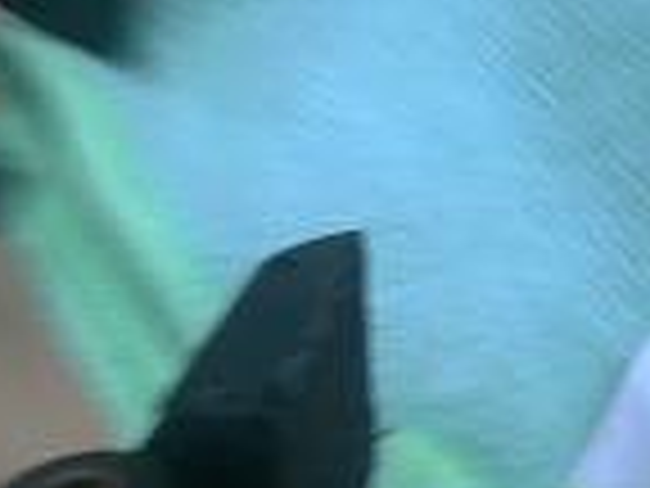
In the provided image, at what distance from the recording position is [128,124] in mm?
181

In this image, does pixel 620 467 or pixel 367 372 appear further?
pixel 620 467

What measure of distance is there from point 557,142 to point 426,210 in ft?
0.074

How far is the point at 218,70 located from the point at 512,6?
0.174 ft

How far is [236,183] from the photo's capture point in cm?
16.7

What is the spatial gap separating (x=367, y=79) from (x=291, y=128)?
0.015 m

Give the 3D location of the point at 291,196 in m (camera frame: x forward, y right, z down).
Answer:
(0.162, -0.005, -0.008)

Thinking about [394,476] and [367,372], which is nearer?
[367,372]

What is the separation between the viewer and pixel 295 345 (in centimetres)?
7.8

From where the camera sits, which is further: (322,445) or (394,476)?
(394,476)

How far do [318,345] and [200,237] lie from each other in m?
0.087

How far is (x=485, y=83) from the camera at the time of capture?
0.519 ft

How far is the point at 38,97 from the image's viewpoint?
18.9cm

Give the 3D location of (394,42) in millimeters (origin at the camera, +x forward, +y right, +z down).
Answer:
(168, 12, -34)

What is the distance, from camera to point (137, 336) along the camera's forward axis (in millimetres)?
160

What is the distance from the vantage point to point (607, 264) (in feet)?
0.430

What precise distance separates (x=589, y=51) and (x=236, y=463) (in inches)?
4.06

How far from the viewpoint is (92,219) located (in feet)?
0.567

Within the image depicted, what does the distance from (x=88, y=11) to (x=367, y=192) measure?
0.056 meters

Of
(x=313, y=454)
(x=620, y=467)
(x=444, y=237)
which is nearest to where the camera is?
(x=313, y=454)

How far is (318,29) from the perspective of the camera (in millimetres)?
175

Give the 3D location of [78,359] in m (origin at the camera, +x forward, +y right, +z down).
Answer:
(0.162, -0.037, 0.018)

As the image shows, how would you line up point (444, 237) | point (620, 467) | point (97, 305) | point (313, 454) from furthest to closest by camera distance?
point (97, 305) → point (444, 237) → point (620, 467) → point (313, 454)
